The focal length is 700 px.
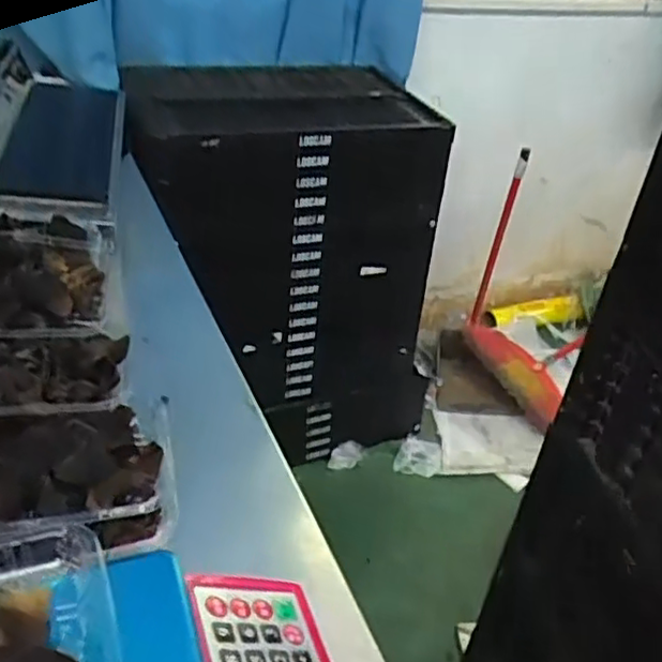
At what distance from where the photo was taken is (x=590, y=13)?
196.5 centimetres

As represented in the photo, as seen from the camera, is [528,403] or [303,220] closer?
[303,220]

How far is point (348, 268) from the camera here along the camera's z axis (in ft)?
4.796

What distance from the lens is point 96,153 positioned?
1174 mm

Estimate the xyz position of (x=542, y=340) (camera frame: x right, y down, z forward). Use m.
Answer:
(0.658, 0.028, 2.173)

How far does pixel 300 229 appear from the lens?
1.389 m

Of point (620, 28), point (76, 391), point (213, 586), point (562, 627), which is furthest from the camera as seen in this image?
point (620, 28)

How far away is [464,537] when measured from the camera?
1.584 meters

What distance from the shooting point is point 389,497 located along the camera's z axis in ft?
5.401

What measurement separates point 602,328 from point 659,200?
13.6cm

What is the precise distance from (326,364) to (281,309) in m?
0.192

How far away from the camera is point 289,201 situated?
4.466 ft

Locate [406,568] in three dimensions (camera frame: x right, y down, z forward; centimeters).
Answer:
(15.7, 49.3, 145.1)

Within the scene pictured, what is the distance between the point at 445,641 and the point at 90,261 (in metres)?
1.056

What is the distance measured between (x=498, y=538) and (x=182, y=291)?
106.6 cm

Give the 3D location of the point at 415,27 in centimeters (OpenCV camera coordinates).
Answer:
(21.8, -78.8, 181.2)

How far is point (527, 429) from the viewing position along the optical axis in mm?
1891

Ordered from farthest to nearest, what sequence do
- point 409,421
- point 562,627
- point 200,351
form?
point 409,421 → point 562,627 → point 200,351

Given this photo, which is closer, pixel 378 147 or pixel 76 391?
pixel 76 391

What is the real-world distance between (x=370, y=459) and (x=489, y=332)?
0.562 meters

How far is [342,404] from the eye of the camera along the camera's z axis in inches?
65.72

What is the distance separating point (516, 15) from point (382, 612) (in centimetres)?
151.8

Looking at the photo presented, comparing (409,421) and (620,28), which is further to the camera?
(620,28)
